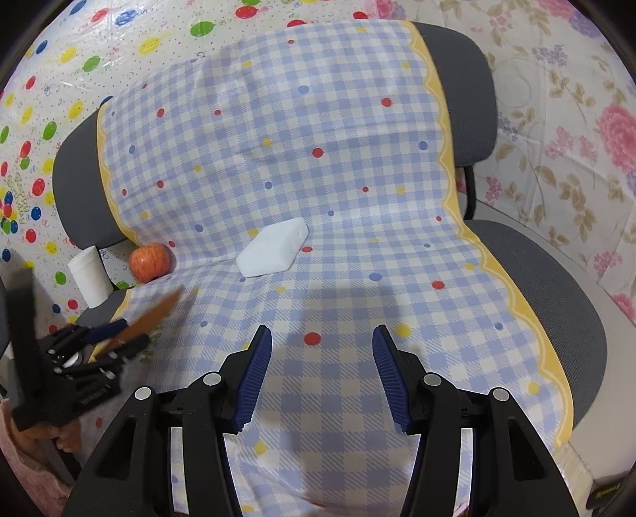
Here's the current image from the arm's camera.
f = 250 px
What is the distance between the camera and the sheath at (154, 314)? In centimeters, please. Leave out the unit. 21.8
What is the distance between the camera and the white foam block at (274, 249)? In centimeters, please. Leave out the unit. 30.3
What is the distance between the camera and the red apple at (150, 261)? In centimeters, please. Leave out the unit. 34.6
What is the distance between the camera and the blue checked cloth at (318, 159)? In centimeters, please. Leave out the unit. 32.8
What is the distance between the camera and the point at (256, 211)? In centimeters, please. Leave out the unit. 37.0
What is the distance between the camera and the point at (278, 142)? In centimeters, please. Leave out the unit. 31.1
how far between the white foam block at (274, 249) and the blue checked cloth at (318, 159)
In centimeters, please. Leave out the unit. 14.6
